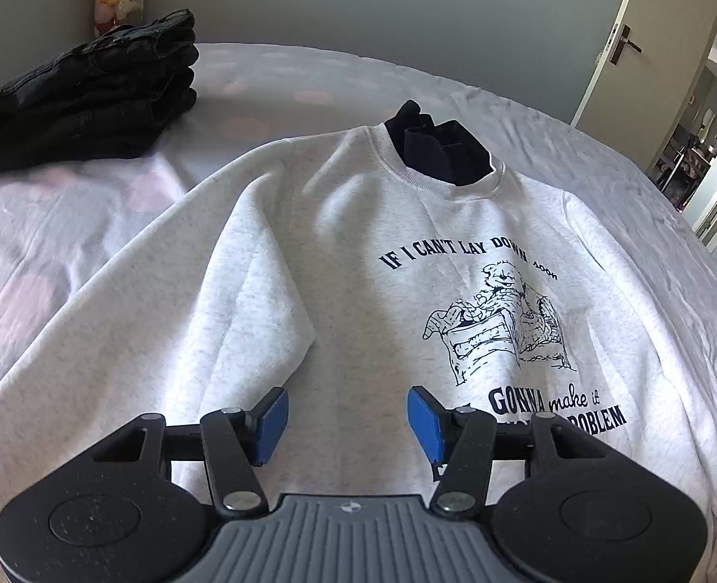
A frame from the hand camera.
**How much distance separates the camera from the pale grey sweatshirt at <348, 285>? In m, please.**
about 0.272 m

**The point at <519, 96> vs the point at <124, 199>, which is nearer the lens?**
the point at <124, 199>

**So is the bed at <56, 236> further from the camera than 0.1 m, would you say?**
yes

